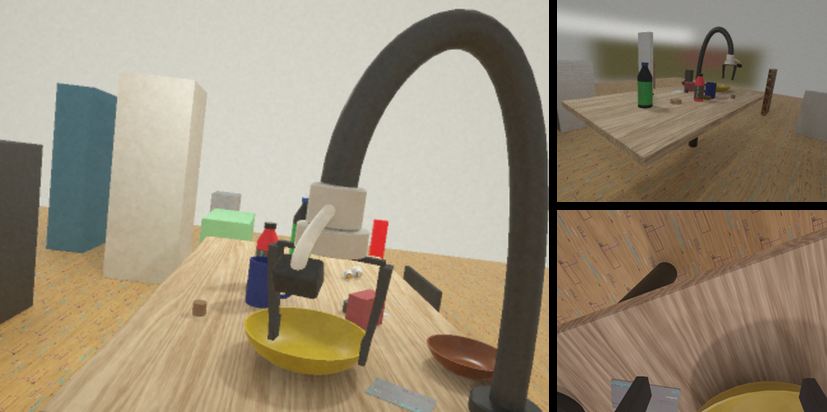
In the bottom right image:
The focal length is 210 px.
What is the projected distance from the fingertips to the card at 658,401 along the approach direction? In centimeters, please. The card at 658,401 is 8.5cm ahead.
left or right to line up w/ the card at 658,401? Looks like left.
